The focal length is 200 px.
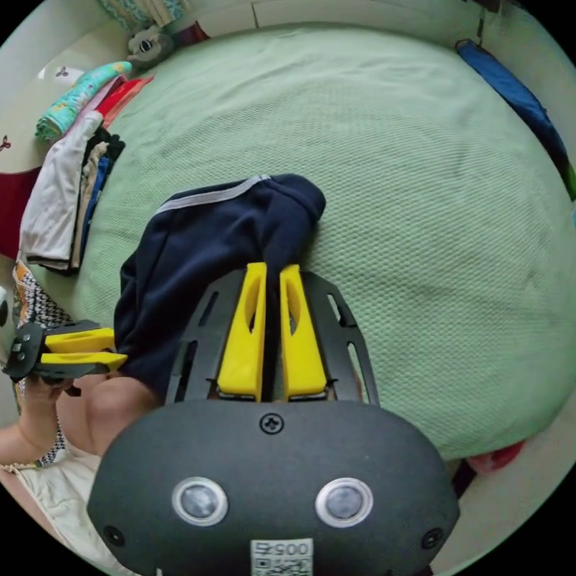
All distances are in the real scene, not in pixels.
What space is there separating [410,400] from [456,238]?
206 millimetres

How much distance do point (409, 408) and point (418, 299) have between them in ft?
0.421

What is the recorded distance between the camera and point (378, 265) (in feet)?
0.695

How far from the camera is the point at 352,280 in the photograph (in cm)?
21.5

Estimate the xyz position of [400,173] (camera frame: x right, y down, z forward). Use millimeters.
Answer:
(155, -152, 221)

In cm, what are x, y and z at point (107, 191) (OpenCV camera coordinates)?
(-45.6, -23.4, 34.0)

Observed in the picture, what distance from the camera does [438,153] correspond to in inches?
8.61

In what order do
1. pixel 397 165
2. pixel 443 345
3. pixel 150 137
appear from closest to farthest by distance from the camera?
pixel 443 345, pixel 397 165, pixel 150 137

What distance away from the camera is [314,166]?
0.803 ft

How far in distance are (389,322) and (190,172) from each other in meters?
0.380

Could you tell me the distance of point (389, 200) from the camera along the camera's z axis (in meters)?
0.219

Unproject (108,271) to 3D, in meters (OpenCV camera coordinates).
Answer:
(-0.355, -0.025, 0.300)

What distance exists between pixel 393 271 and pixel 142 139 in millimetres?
646

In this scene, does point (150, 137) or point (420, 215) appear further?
point (150, 137)

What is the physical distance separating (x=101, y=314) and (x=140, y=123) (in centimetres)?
58.7

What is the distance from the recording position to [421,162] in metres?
0.219

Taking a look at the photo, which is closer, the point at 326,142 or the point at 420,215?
the point at 420,215

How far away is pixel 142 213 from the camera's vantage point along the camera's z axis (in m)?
0.301

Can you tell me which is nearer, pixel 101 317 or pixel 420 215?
pixel 420 215

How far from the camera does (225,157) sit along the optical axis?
0.920ft

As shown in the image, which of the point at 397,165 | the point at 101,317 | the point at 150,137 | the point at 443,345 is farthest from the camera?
the point at 150,137

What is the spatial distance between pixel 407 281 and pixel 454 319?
82mm

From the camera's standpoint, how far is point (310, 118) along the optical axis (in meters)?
0.267
